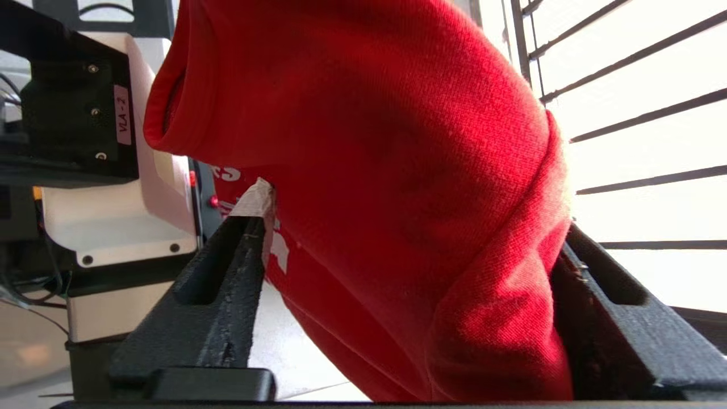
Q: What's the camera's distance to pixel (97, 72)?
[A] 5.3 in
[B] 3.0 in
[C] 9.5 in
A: C
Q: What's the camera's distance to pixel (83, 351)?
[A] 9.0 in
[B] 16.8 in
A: B
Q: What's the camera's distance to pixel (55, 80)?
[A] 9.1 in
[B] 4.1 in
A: A
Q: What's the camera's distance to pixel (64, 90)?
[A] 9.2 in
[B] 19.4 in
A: A
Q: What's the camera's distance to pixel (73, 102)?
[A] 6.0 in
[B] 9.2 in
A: B
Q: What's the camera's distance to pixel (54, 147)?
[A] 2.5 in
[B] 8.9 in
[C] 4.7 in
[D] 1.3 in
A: B
